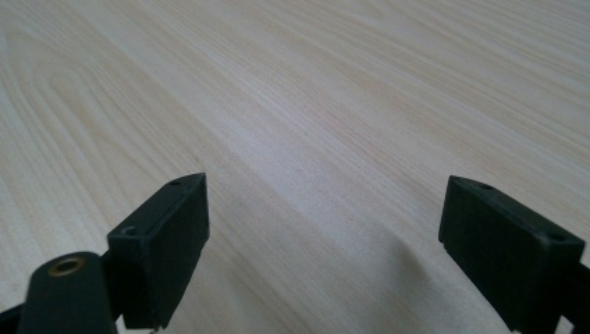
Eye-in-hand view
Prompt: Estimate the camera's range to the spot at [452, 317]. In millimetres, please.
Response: 104 millimetres

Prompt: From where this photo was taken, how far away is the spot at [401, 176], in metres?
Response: 0.132 metres

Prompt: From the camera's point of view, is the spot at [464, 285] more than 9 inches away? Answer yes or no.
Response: no

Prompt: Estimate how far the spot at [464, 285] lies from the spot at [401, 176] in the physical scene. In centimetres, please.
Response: 4.8 centimetres

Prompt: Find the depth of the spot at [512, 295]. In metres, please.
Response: 0.066 metres

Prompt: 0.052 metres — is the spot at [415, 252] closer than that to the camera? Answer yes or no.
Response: no

